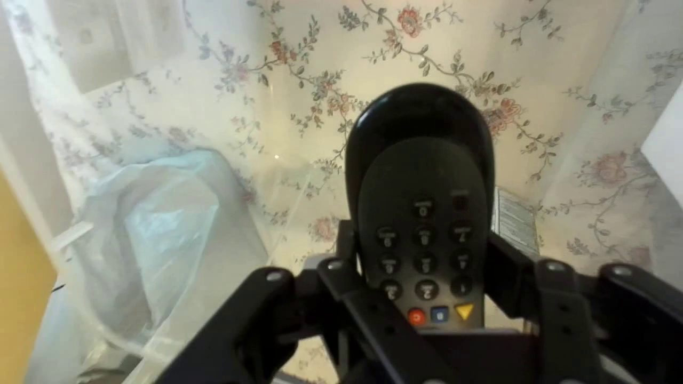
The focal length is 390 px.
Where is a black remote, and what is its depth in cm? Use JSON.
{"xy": [420, 211], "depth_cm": 14.0}
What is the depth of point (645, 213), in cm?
37.4
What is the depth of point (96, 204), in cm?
44.1
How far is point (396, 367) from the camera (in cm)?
7.4
